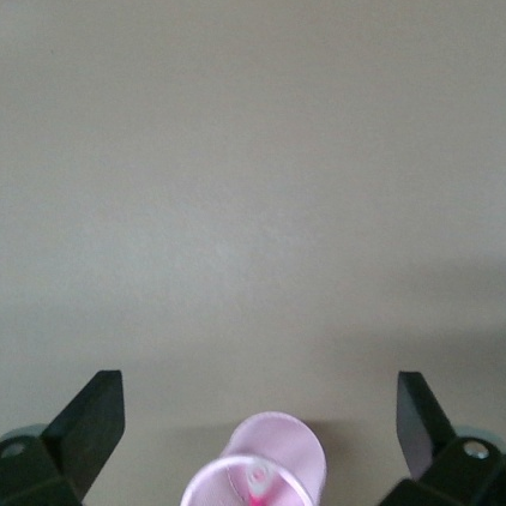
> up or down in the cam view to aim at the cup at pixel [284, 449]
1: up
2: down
2
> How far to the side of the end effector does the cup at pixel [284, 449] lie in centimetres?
right 0.6 cm
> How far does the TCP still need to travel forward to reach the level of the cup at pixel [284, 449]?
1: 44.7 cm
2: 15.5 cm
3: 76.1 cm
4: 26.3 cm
2
